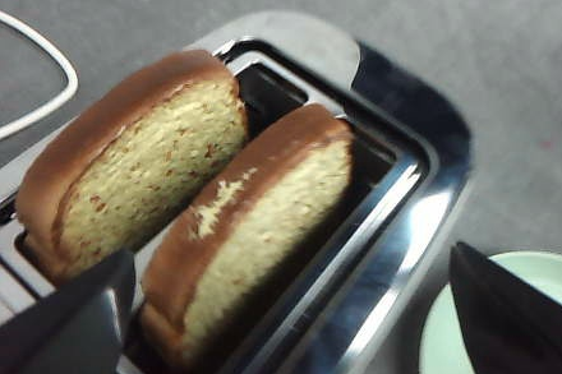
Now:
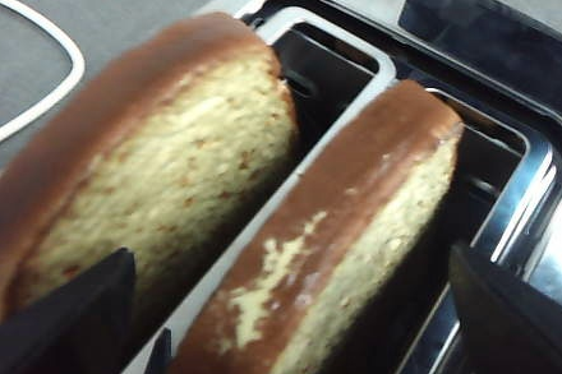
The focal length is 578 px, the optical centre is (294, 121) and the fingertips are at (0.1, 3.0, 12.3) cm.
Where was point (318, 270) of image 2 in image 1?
[249, 199]
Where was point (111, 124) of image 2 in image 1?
[133, 108]
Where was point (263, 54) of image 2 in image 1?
[229, 78]
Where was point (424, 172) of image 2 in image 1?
[321, 159]
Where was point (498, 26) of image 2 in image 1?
[394, 80]
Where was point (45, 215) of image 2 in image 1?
[89, 157]
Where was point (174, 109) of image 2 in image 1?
[170, 105]
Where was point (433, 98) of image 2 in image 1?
[331, 116]
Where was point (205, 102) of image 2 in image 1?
[188, 104]
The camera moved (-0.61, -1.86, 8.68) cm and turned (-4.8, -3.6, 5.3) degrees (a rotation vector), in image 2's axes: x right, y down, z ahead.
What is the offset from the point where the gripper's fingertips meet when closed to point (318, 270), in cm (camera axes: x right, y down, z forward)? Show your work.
Match in image 1: (249, 199)
Lens distortion: small
Without the rotation = (249, 199) rotated by (4.8, 3.6, -5.3) degrees = (291, 152)
Disparity in y = 152 - 270 = -118 px
Pixels from centre = 152 - 121 = 31 px
Depth = (focal length * move down - pixels from centre * move ahead) / disparity = (578 * (-1.86) - 31 * 8.68) / (-118) = (-1075.08 - 269.08) / (-118) = -1344.16 / (-118) = 11.4 cm
Right of the camera = (x - centre x) * depth / focal length = (318 - 294) * 11.4 / 578 = 0.5 cm
Down from the camera = (y - centre y) * depth / focal length = (270 - 121) * 11.4 / 578 = 2.9 cm
Offset = (right, down, depth) - fingertips = (0.5, 2.9, 11.4) - (0.1, 3.0, 12.3) = (0.4, -0.1, -0.9) cm
Between the fingers? yes
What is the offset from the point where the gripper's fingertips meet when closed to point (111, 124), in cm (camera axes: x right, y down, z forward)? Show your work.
Match in image 1: (133, 108)
Lens distortion: small
Without the rotation = (133, 108) rotated by (4.8, 3.6, -5.3) degrees = (168, 73)
Disparity in x = 168 - 111 = 57 px
Pixels from centre = 168 - 294 = -126 px
Depth = (focal length * move right - pixels from centre * move ahead) / disparity = (578 * (-0.61) - (-126) * 8.68) / 57 = (-352.58 - (-1093.68)) / 57 = 741.1 / 57 = 13.0 cm
Right of the camera = (x - centre x) * depth / focal length = (111 - 294) * 13.0 / 578 = -4.1 cm
Down from the camera = (y - centre y) * depth / focal length = (124 - 121) * 13.0 / 578 = 0.1 cm
Offset = (right, down, depth) - fingertips = (-4.1, 0.1, 13.0) - (0.1, 3.0, 12.3) = (-4.2, -2.9, 0.7) cm
Between the fingers? no
